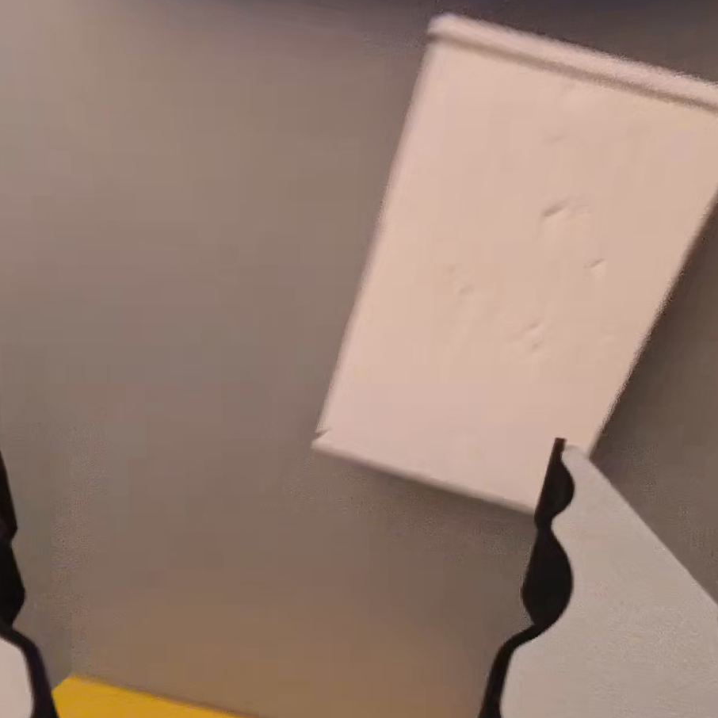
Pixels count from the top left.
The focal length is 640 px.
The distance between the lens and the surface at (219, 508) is 34.4 centimetres.
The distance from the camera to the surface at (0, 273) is 33.7 centimetres.
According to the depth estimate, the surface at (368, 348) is 26.7 centimetres from the camera.
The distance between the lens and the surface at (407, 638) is 34.3 centimetres.
